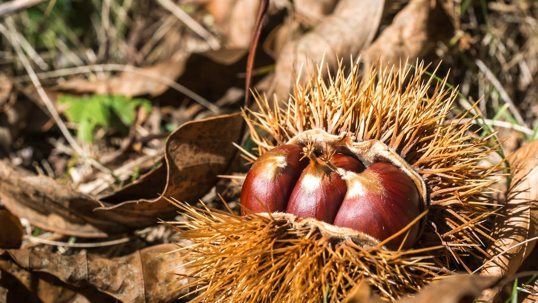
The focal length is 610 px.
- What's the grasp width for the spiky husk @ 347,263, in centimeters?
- I'd say 8.8 cm.
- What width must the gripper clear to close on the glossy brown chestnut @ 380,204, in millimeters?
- 24 mm
